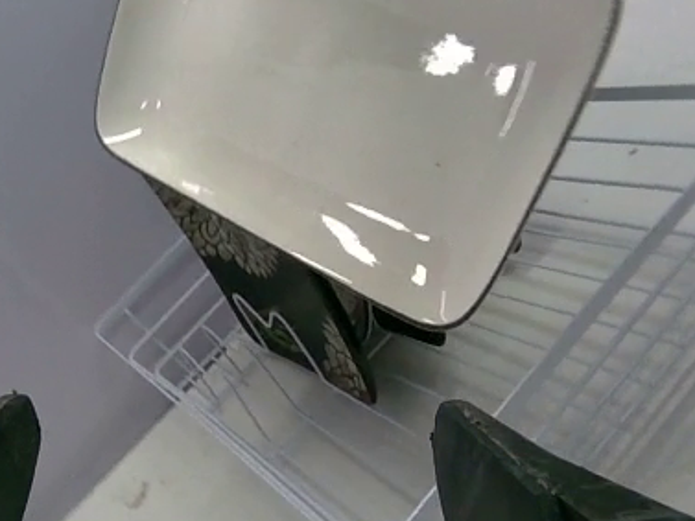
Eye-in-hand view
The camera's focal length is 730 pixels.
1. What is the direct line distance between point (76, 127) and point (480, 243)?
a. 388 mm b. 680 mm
a
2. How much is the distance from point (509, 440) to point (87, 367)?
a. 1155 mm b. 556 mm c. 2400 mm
b
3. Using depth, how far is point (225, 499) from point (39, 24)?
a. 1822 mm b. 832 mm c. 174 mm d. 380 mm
d
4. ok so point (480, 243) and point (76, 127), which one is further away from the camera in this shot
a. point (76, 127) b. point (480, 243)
a
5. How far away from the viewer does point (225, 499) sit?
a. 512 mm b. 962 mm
a
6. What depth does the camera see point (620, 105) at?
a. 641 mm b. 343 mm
a
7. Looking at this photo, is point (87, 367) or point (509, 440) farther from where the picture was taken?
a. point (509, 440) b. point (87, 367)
b
